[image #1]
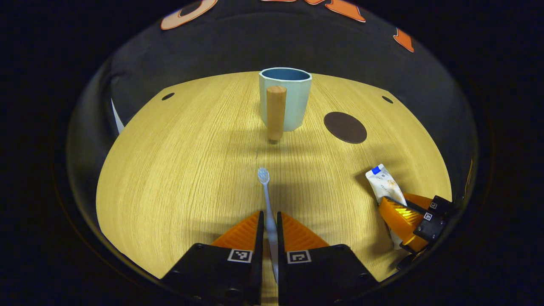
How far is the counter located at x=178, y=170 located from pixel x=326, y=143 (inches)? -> Approx. 10.4 in
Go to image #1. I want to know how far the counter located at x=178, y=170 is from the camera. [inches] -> Approx. 7.6 in
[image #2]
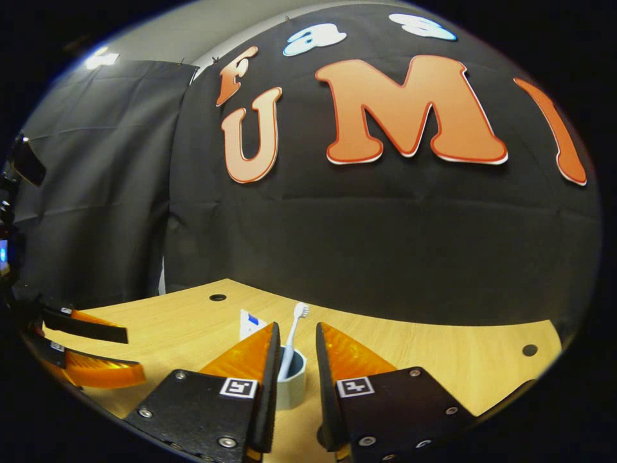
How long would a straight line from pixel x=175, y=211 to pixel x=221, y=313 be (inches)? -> Approx. 20.5 in
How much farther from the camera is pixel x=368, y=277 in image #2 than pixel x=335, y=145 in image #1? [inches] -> 7.4 in
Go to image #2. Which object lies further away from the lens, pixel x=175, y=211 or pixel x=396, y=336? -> Pixel x=175, y=211
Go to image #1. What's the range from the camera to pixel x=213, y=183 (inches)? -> Approx. 7.2 in
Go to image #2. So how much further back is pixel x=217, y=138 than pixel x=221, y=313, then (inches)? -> Approx. 7.2 in
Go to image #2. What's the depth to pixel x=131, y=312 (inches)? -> Approx. 13.9 in
